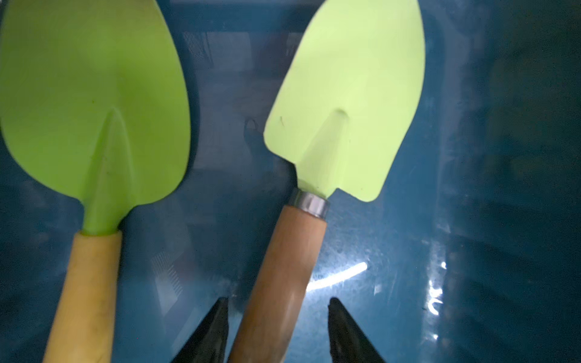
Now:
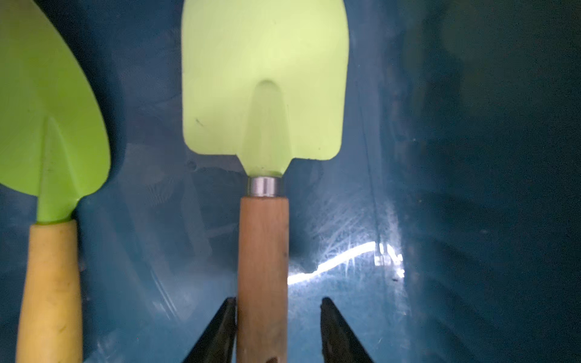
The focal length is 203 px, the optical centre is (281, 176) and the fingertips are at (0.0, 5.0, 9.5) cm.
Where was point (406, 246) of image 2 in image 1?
[446, 283]
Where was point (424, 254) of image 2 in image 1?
[461, 292]
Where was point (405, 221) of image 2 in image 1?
[447, 261]
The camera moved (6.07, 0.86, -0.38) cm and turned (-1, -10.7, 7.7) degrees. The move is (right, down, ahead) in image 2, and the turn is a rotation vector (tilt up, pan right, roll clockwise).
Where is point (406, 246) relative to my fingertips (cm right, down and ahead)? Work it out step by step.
Match in image 1: (446, 283)
Lens distortion: small
Corrected for the turn = (446, 283) rotated by (1, 10.7, -7.7) degrees = (536, 270)
Disparity in x = 536 - 406 = 130 px
Pixels from centre = 536 - 281 = 255 px
Depth = (focal length * move right - pixels from centre * move ahead) / disparity = (203 * 6.07 - 255 * (-0.38)) / 130 = (1232.21 - (-96.9)) / 130 = 1329.11 / 130 = 10.2 cm
Right of the camera ≈ 6.3 cm
Down from the camera ≈ 3.3 cm
Offset = (right, down, depth) - fingertips = (6.3, 3.3, 10.2) - (0.0, 5.0, 9.5) = (6.3, -1.7, 0.7) cm
Between the fingers? no
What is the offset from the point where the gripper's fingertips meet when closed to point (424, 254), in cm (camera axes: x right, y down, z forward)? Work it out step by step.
Match in image 1: (461, 292)
Lens distortion: small
Corrected for the turn = (461, 292) rotated by (1, 10.7, -7.7) degrees = (559, 280)
Disparity in x = 559 - 424 = 135 px
Pixels from centre = 559 - 281 = 278 px
Depth = (focal length * move right - pixels from centre * move ahead) / disparity = (203 * 6.07 - 278 * (-0.38)) / 135 = (1232.21 - (-105.64)) / 135 = 1337.85 / 135 = 9.9 cm
Right of the camera ≈ 7.0 cm
Down from the camera ≈ 3.6 cm
Offset = (right, down, depth) - fingertips = (7.0, 3.6, 9.9) - (0.0, 5.0, 9.5) = (7.0, -1.4, 0.4) cm
Between the fingers? no
